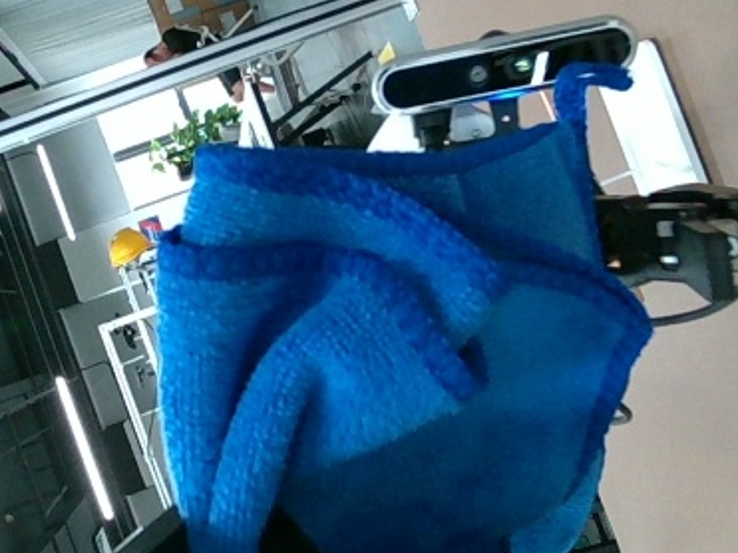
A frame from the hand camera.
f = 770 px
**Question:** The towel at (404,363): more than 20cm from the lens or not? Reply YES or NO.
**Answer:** NO.

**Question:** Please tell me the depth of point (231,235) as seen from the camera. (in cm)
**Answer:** 12.2cm.

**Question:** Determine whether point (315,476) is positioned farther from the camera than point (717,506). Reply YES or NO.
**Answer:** NO.

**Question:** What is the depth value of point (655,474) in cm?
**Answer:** 110.2cm.

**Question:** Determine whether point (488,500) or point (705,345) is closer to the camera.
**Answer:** Point (488,500).

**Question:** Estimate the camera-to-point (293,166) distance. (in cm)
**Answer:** 12.2cm.

